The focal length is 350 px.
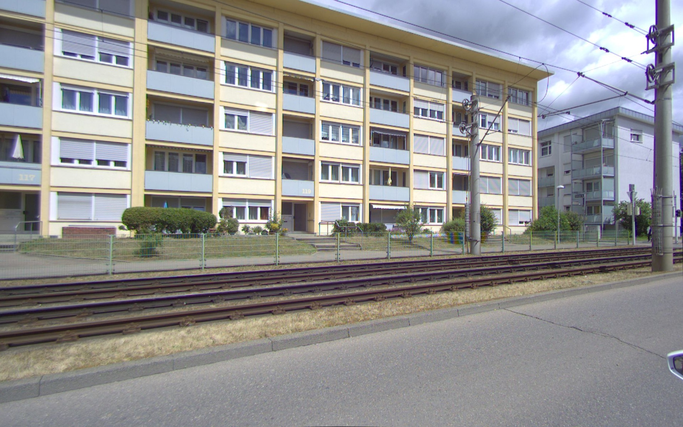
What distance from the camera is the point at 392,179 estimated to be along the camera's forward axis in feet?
91.8

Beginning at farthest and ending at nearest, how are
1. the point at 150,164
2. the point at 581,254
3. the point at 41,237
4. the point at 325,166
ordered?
the point at 325,166 > the point at 150,164 > the point at 581,254 > the point at 41,237

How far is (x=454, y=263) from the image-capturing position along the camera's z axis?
1297 cm

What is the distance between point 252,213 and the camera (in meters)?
22.0

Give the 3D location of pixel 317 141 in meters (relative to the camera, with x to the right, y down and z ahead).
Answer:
(-1.77, -4.72, 23.04)

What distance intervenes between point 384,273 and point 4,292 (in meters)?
9.39

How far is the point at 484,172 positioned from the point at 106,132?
26923mm

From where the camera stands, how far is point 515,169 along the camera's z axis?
31.3 metres

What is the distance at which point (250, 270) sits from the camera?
35.0 feet

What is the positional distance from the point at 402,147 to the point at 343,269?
17260 mm

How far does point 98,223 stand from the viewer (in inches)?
710

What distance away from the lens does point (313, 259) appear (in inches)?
529

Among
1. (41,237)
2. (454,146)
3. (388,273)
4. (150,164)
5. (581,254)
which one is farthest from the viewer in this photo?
(454,146)

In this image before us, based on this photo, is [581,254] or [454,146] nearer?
[581,254]

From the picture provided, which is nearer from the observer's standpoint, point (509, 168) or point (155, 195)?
point (155, 195)

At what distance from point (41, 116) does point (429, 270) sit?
19.4m

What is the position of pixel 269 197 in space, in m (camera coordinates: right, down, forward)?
(-4.70, -1.14, 22.01)

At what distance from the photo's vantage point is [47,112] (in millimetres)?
17148

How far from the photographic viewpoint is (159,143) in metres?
20.2

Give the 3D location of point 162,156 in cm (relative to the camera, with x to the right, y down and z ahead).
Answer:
(-1055, -332, 2027)

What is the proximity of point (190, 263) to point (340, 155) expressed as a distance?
14295 millimetres

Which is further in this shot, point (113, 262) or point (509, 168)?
point (509, 168)

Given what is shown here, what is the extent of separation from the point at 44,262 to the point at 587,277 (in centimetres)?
1641
